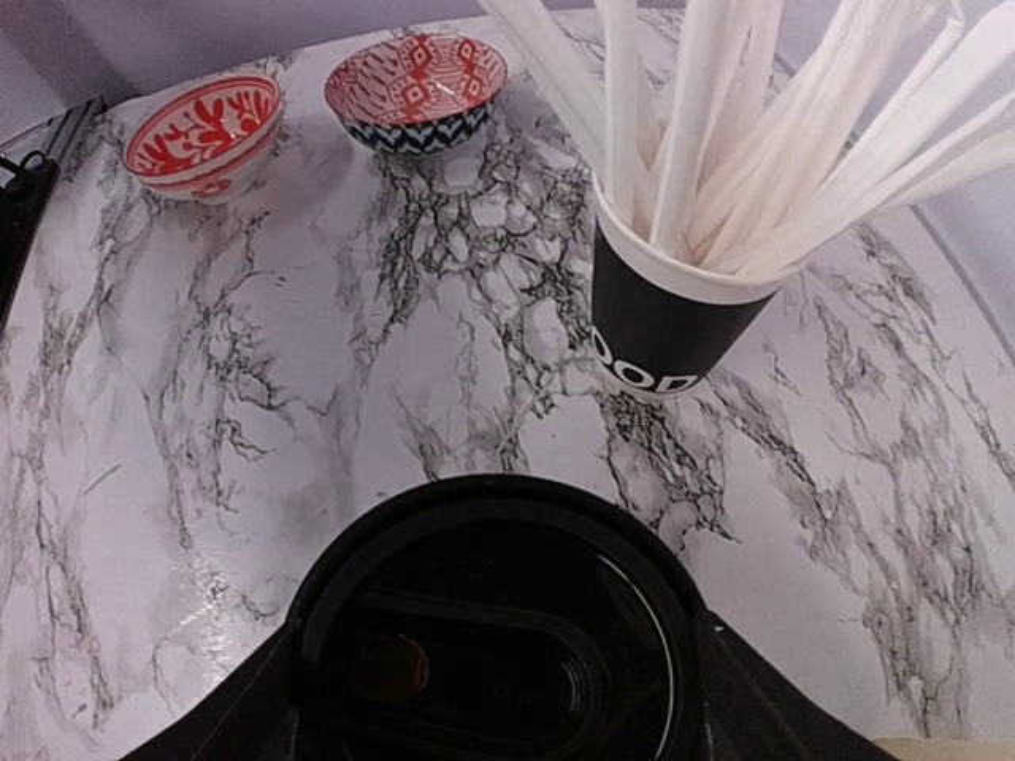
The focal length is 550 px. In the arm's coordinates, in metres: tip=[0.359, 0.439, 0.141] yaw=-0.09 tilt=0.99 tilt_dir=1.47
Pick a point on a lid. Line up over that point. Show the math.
Lid: at (501, 617)
Where the gripper would land: (500, 653)
Error right in the picture ≈ 0.000 m
Error up in the picture ≈ 0.006 m
Picture right, in the arm's axes = (cos(yaw), sin(yaw)) = (cos(-0.09), sin(-0.09)) = (0.996, -0.090)
Picture up, in the arm's axes = (-sin(yaw), cos(yaw)) = (0.090, 0.996)
Move = error right × picture right + error up × picture up = 0.000 × (0.996, -0.090) + 0.006 × (0.090, 0.996) = (0.001, 0.006) m
Goal = tip + move = (0.359, 0.439) + (0.001, 0.006) = (0.360, 0.445) m
Distance to move = √(0.001² + 0.006²) = 0.006 m
Lined up already (within 0.02 m)? 0.006 < 0.02, so yes
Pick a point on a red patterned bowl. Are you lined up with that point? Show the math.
Red patterned bowl: at (184, 149)
Where the gripper would land: (500, 653)
Error right in the picture ≈ -0.222 m
Error up in the picture ≈ 0.312 m
Picture right, in the arm's axes = (cos(yaw), sin(yaw)) = (cos(-0.09), sin(-0.09)) = (0.996, -0.090)
Picture up, in the arm's axes = (-sin(yaw), cos(yaw)) = (0.090, 0.996)
Move = error right × picture right + error up × picture up = -0.222 × (0.996, -0.090) + 0.312 × (0.090, 0.996) = (-0.193, 0.331) m
Goal = tip + move = (0.359, 0.439) + (-0.193, 0.331) = (0.166, 0.770) m
Distance to move = √((-0.193)² + 0.331²) = 0.383 m
Lined up (within 0.02 m)? 0.383 ≥ 0.02, so no
